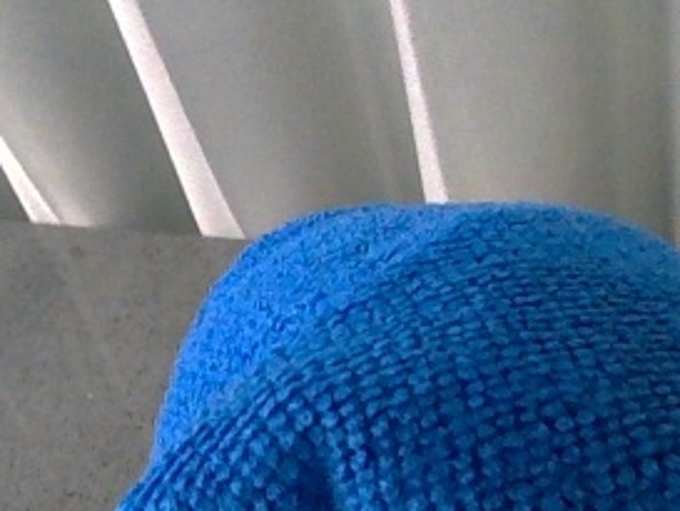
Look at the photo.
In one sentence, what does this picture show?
A bright blue terry cloth, bunched into a rounded shape, sits in front of a speckled grey surface and a pale grey backdrop with lighter slanting stripes.
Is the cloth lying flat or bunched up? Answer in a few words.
Bunched up and rounded
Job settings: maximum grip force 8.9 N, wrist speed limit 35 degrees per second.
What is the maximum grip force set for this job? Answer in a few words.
8.9 N
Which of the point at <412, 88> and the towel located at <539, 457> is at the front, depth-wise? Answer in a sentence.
The towel located at <539, 457> is nearer the lens.
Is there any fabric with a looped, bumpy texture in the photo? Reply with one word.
Yes
